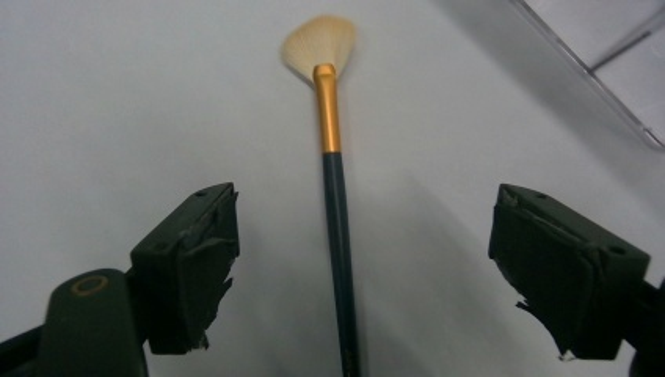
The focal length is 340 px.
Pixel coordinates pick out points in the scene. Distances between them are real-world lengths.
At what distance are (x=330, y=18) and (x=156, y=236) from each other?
11.4cm

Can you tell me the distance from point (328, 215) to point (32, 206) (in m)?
0.125

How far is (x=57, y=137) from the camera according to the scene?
0.145 metres

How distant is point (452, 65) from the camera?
0.136 metres

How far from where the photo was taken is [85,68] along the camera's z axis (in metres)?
0.147

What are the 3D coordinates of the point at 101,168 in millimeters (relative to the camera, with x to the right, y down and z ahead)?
(-97, -8, 142)

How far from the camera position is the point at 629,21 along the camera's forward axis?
0.126m

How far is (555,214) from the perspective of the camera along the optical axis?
0.075m

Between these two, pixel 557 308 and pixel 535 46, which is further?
pixel 535 46

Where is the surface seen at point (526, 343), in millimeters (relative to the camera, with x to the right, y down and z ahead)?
(71, 57, 123)

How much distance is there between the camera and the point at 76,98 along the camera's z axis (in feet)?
0.479

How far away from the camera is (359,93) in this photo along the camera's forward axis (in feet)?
0.451

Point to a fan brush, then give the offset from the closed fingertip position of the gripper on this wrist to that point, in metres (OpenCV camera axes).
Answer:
(337, 234), offset (-0.007, 0.011, 0.017)

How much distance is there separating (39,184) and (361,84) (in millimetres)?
141

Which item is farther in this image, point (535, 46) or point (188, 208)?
point (535, 46)

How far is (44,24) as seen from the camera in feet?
0.495
